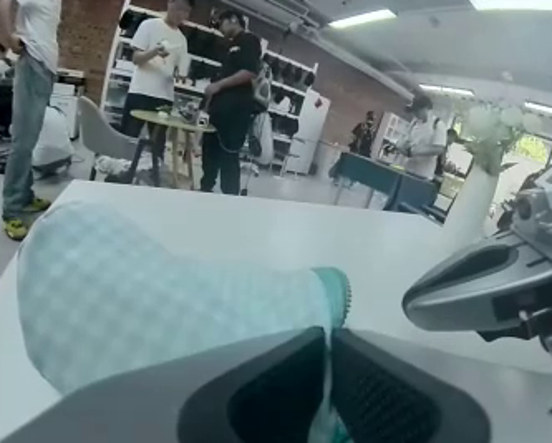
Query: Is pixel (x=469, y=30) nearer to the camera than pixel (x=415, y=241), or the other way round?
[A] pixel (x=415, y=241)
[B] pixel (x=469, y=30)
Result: [A]
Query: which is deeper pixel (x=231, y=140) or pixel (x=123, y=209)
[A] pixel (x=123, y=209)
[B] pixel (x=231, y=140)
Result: [B]
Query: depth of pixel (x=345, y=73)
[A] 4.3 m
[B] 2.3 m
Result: [A]
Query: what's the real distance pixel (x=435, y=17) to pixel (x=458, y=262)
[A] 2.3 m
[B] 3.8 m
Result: [B]
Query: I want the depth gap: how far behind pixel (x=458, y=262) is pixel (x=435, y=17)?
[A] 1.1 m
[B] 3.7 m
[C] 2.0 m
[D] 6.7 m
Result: [C]
